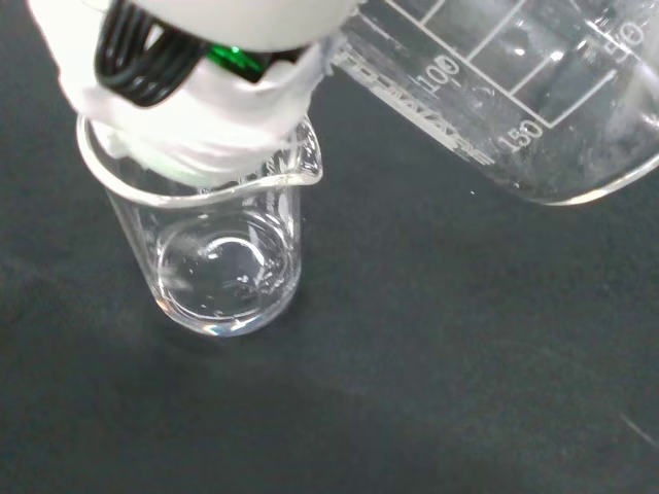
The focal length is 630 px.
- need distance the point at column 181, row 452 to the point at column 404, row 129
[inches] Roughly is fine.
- 8 inches
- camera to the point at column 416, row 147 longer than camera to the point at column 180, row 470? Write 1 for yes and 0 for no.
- 1
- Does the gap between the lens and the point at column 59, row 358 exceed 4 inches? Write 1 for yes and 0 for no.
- 1
